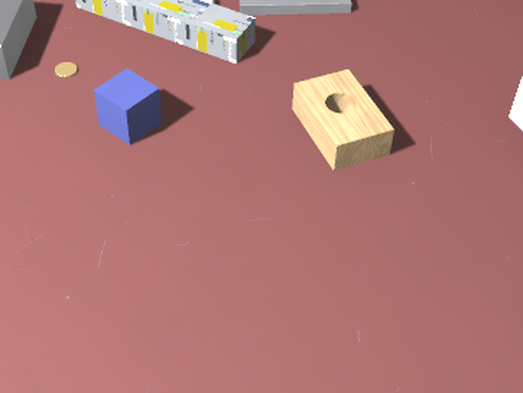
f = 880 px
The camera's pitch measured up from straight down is 43 deg.
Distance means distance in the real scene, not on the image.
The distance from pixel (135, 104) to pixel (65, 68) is 4.4 in.
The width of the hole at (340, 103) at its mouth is 0.9 in.
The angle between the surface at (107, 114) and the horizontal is 90 deg.
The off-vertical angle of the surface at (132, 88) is 90 deg.
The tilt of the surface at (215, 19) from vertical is 90 deg.
